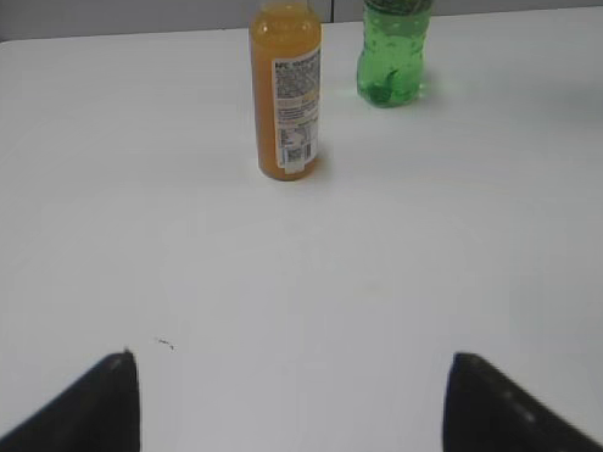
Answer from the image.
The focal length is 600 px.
Q: sideways and vertical correction to aim the gripper at the bottle near (284, 33)?
a. left: 0 cm and down: 6 cm b. left: 0 cm and up: 6 cm
A: b
Q: Looking down the gripper's axis, how far ahead of the tips is the bottle near (284, 33)?
a. 18 cm b. 33 cm c. 5 cm d. 10 cm
A: b
